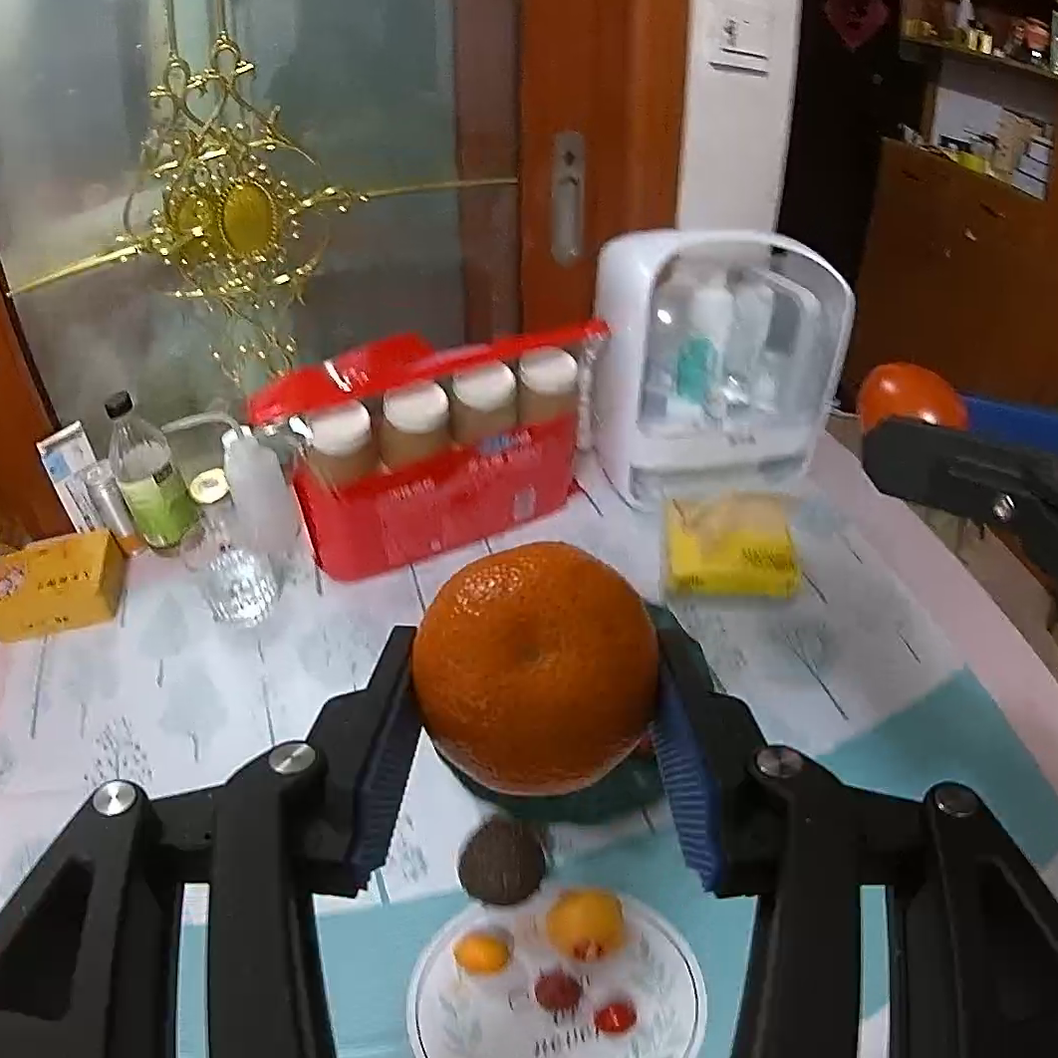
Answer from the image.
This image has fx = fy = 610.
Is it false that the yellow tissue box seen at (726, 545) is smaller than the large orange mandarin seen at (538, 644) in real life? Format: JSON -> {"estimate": "yes"}
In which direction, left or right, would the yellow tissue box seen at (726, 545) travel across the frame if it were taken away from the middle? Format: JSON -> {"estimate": "right"}
